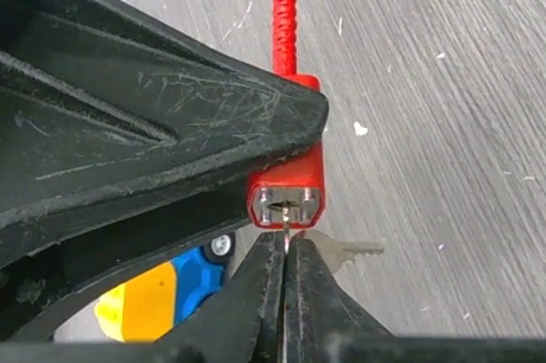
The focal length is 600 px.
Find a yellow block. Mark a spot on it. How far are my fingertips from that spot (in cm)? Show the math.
Where the fingertips would meet: pixel (282, 248), depth ≈ 14.9 cm
Yellow block: pixel (137, 305), depth ≈ 38.8 cm
Ahead = object depth − fingertip depth = 38.8 − 14.9 = 23.9 cm
Right of the fingertips ≈ -9.9 cm
Down from the fingertips ≈ 6.6 cm
Straight-line distance = √(ahead² + right² + down²) = √(23.9² + (-9.9)² + 6.6²) = 26.7 cm
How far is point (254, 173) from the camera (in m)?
0.144
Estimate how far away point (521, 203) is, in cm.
26.6
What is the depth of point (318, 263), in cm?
12.1
